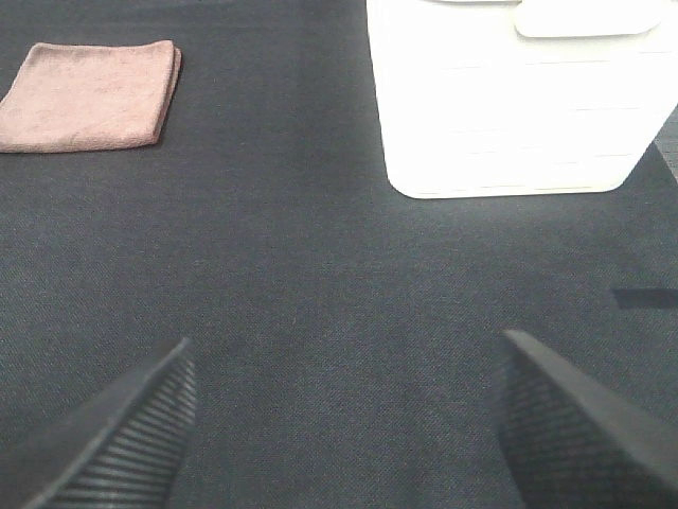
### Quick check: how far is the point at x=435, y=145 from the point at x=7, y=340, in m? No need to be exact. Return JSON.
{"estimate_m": 0.35}

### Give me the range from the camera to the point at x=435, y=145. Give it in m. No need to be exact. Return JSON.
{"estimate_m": 0.41}

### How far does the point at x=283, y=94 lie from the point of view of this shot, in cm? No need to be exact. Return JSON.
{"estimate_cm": 57}

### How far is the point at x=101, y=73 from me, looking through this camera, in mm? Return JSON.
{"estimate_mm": 582}

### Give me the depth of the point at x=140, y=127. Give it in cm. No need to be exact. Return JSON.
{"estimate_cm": 53}

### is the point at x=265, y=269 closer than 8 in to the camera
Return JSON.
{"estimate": false}

